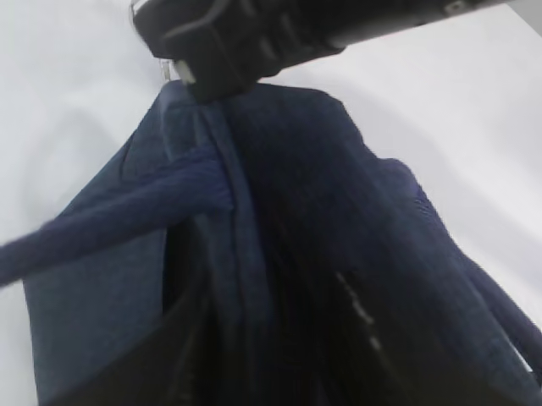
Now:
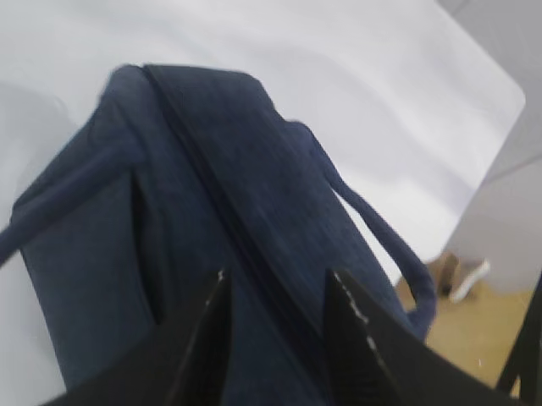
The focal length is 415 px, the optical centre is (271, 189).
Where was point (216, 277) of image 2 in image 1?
on the gripper
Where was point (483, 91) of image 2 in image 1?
out of view
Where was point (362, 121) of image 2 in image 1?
[454, 171]
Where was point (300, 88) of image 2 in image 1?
[378, 127]
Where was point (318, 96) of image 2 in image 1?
[399, 137]
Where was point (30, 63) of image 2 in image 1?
[77, 82]
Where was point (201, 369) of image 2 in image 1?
on the gripper
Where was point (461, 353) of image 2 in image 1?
out of view
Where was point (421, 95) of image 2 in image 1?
[530, 145]
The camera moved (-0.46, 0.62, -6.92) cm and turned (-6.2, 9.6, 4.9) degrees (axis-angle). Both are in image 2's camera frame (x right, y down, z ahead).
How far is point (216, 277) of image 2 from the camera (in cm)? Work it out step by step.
Same point in image 1: it moves with the camera, so can't triangulate
Depth ≈ 10.9 cm
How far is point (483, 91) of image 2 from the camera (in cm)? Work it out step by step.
Same point in image 1: out of view, so can't triangulate
Depth ≈ 60.9 cm
